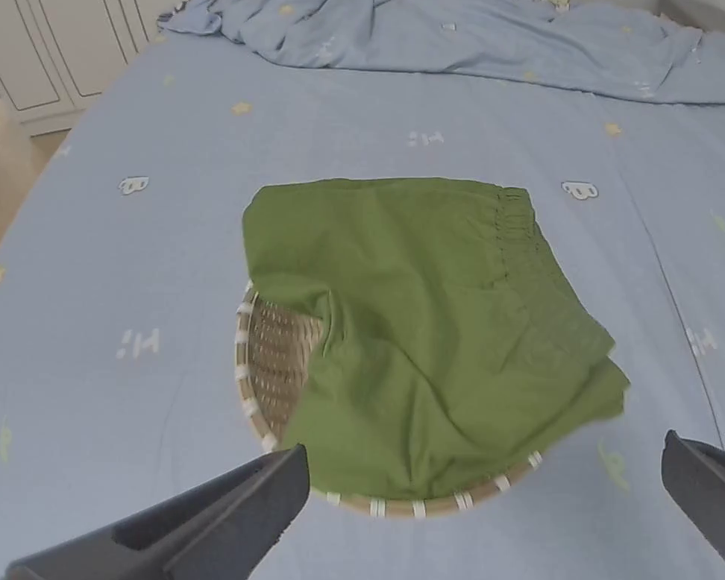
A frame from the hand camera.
Between the spot at pixel (268, 347) and the spot at pixel (633, 271), the one lying at greater depth is the spot at pixel (633, 271).
The spot at pixel (370, 342) has a depth from the camera of 262 millimetres.
Measured in 3D, the distance from the spot at pixel (351, 540) to the spot at pixel (136, 159) is 578 millimetres.
Seen from the camera, the spot at pixel (136, 159) lies at a depth of 560 millimetres.
The z-distance from the camera to the spot at pixel (397, 344) is 283 millimetres.
Measured in 3D, the distance from the spot at pixel (268, 347) to the spot at pixel (570, 546) is 291 millimetres.
